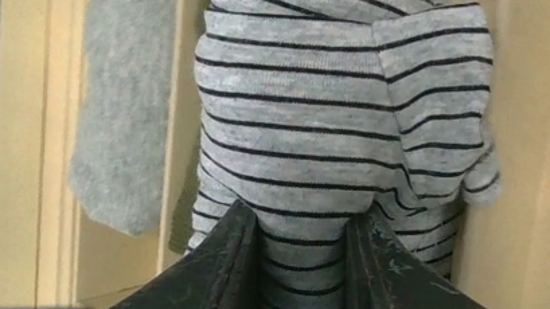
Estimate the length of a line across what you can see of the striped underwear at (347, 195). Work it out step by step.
Physical span ≈ 6.7 cm
Opposite edges: (200, 190), (494, 200)
Span in pixels = √((494 - 200)² + (200 - 190)²) = 294 px
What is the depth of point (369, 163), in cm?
11.7
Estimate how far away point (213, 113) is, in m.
0.120
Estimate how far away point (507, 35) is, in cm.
13.4
